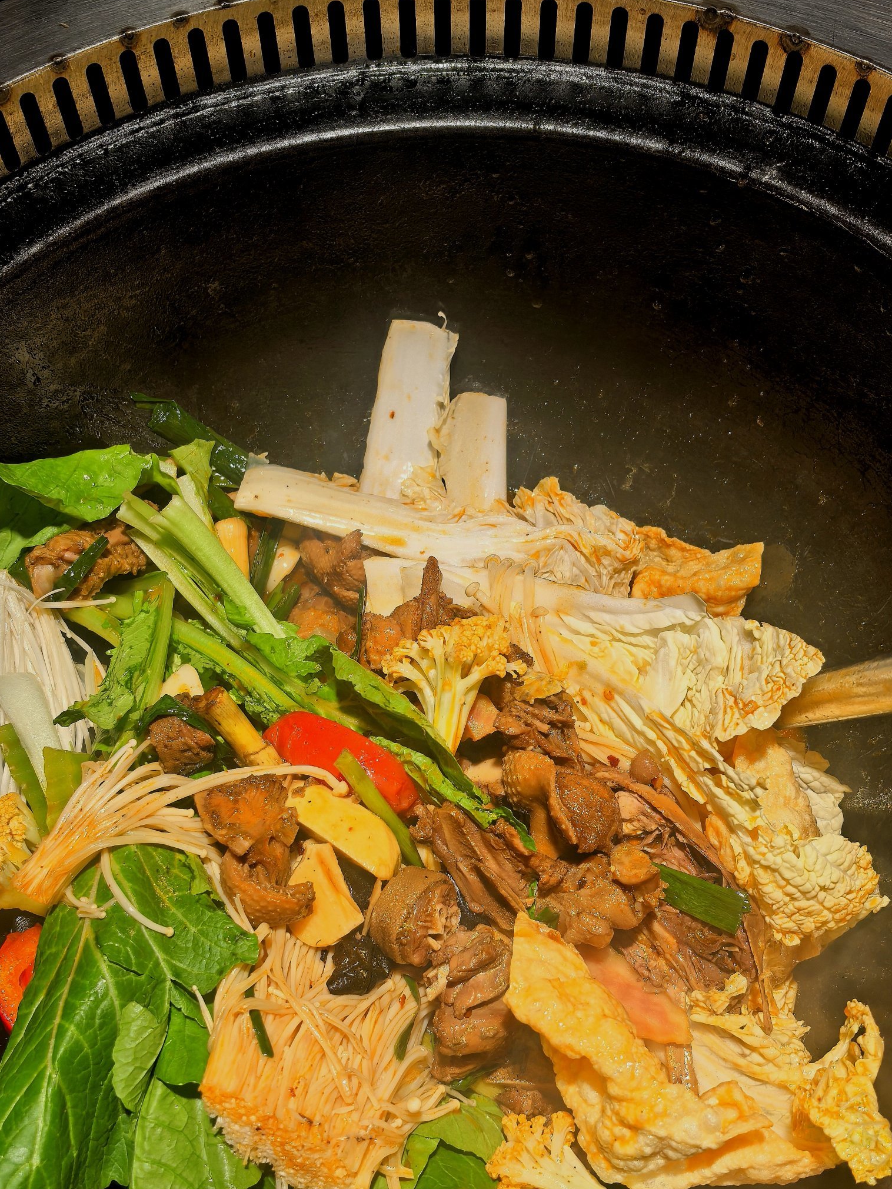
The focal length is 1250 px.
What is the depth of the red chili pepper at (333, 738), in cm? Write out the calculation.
Endpoints: (268, 728), (419, 797)
Physical span ≈ 6.9 cm
Span in pixels = √((419 - 268)² + (797 - 728)²) = 166 px
Depth = focal length × physical span / span in pixels = 1250 × 6.9 / 166 = 52.0 cm
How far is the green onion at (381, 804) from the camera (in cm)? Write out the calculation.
Endpoints: (340, 751), (420, 866)
Physical span ≈ 5.7 cm
Span in pixels = √((420 - 340)² + (866 - 751)²) = 140 px
Depth = focal length × physical span / span in pixels = 1250 × 5.7 / 140 = 50.9 cm
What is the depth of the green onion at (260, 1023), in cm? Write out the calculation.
Endpoints: (247, 988), (269, 1057)
Physical span ≈ 2.8 cm
Span in pixels = √((269 - 247)² + (1057 - 988)²) = 72 px
Depth = focal length × physical span / span in pixels = 1250 × 2.8 / 72 = 48.6 cm
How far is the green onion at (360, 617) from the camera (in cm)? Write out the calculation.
Endpoints: (363, 584), (358, 663)
Physical span ≈ 3.6 cm
Span in pixels = √((363 - 358)² + (663 - 584)²) = 79 px
Depth = focal length × physical span / span in pixels = 1250 × 3.6 / 79 = 57.0 cm
